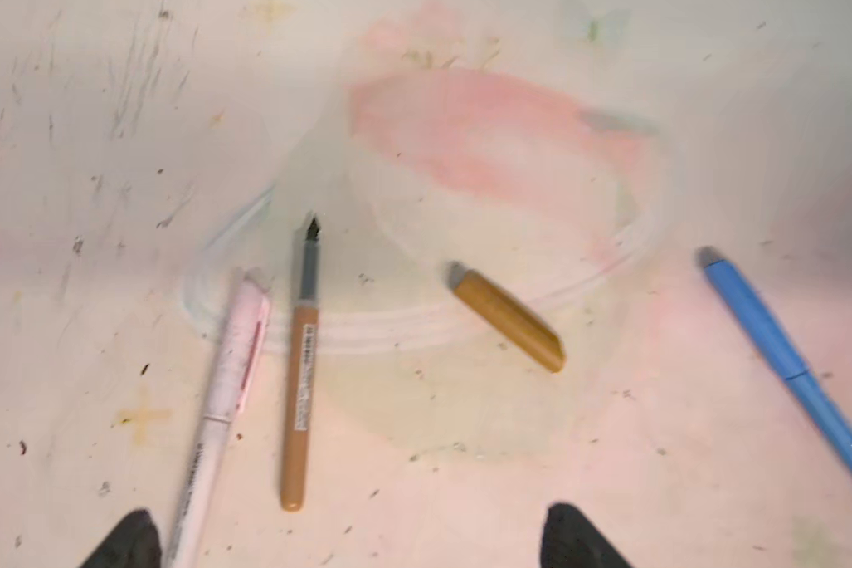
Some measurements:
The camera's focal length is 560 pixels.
Moving the pink pen seen at (248, 312) only sideways to close the gap with the blue pen seen at (724, 274), does it go right or left? Return JSON.
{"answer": "right"}

If I drag the pink pen seen at (248, 312) straight toward the blue pen seen at (724, 274), which way does it move in the image, right or left? Return JSON.
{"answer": "right"}

